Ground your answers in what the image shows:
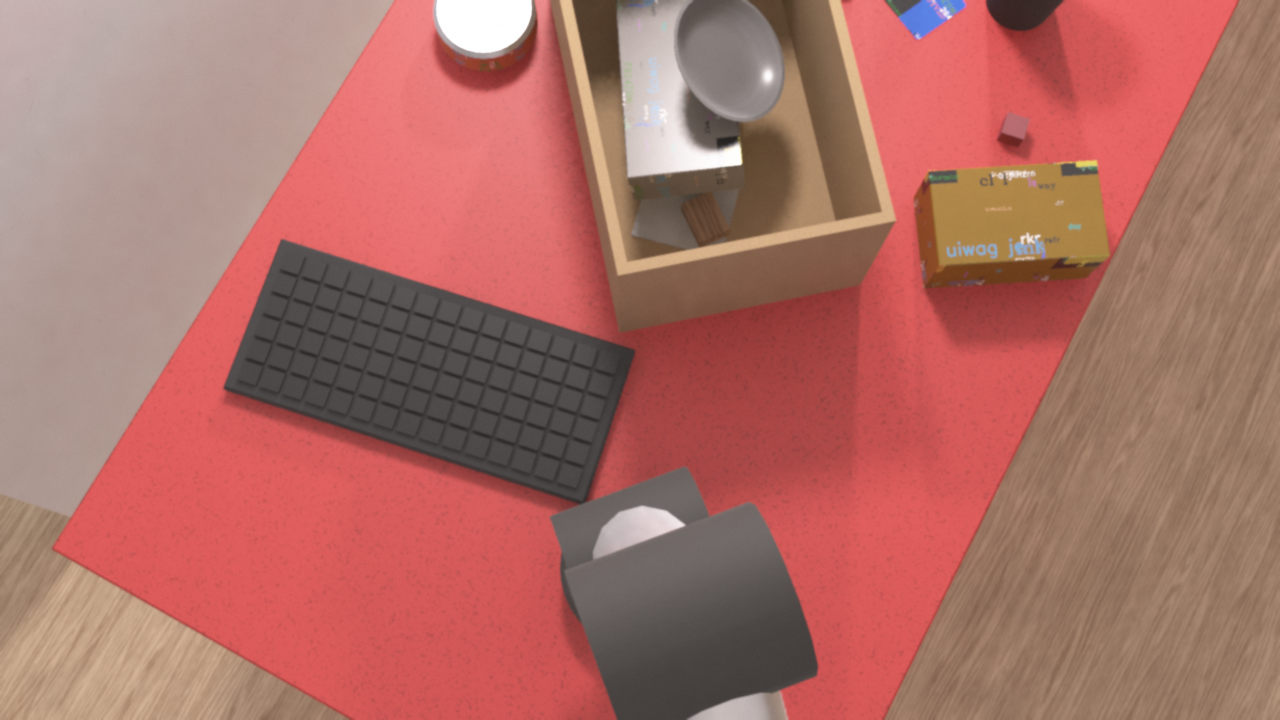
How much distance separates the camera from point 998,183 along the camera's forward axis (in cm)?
119.4

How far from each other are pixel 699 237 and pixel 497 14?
9.82 inches

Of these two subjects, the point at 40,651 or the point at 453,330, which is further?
the point at 40,651

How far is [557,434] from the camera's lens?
47.34 inches

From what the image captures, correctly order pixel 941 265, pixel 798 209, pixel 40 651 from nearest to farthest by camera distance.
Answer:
1. pixel 941 265
2. pixel 798 209
3. pixel 40 651

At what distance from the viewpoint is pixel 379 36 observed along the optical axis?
1.290m

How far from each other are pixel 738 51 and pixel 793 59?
0.353 ft

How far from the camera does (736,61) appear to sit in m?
1.188

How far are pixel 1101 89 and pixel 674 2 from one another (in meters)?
0.369

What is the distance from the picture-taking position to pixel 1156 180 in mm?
1942

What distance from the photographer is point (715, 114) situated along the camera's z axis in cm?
118.0

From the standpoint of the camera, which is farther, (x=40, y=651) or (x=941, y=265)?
(x=40, y=651)

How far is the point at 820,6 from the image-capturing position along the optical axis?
114.8 centimetres

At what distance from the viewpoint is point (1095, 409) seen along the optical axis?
1.877 m

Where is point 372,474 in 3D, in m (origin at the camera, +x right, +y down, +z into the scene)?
(-0.211, 0.090, 1.209)

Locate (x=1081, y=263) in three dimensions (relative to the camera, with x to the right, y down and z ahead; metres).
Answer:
(0.346, -0.076, 1.200)

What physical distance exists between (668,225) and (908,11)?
280 millimetres
